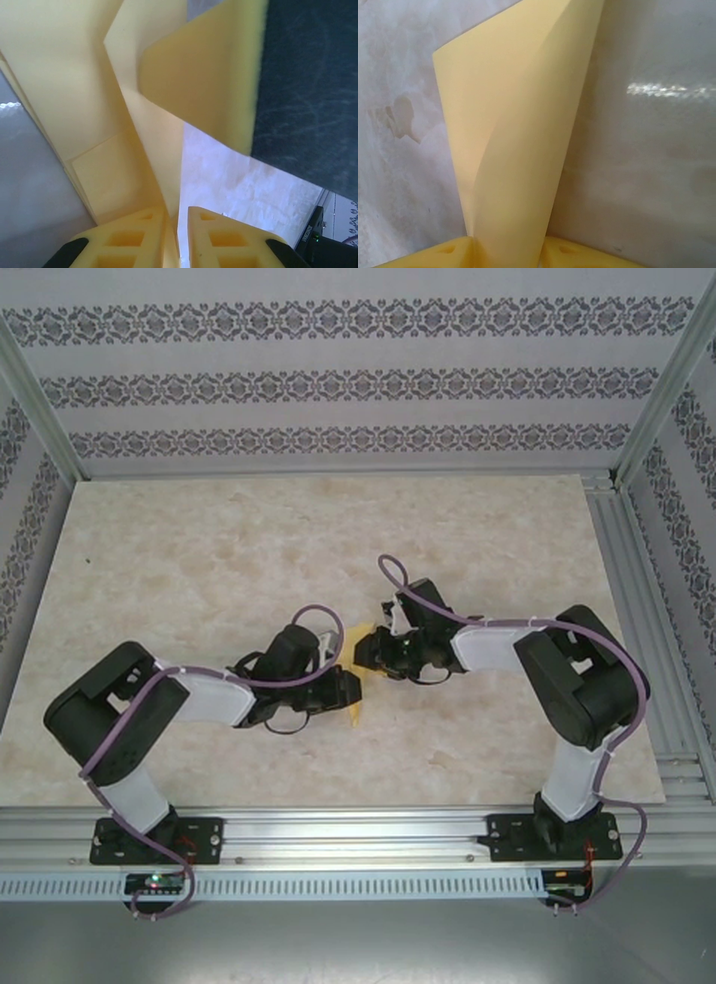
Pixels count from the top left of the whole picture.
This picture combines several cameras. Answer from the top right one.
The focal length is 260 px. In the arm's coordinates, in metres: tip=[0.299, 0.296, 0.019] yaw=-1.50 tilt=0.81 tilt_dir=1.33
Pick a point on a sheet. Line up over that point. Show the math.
Sheet: pixel (512, 155)
Going straight down, the gripper lands at: (508, 248)
Offset right in the image ≈ 0.001 m
Offset up in the image ≈ 0.035 m
Image right, in the arm's axes = (cos(yaw), sin(yaw)) = (cos(-1.50), sin(-1.50)) = (0.071, -0.997)
Image up, in the arm's axes = (-sin(yaw), cos(yaw)) = (0.997, 0.071)
Move = offset right · image right + offset up · image up = 0.001 · (0.071, -0.997) + 0.035 · (0.997, 0.071) = (0.035, 0.001) m
New position = tip + move = (0.299, 0.296) + (0.035, 0.001) = (0.334, 0.297) m
Length of the move = √(0.035² + 0.001²) = 0.035 m
Lined up before the move (within 0.02 m)? 0.035 ≥ 0.02, so no
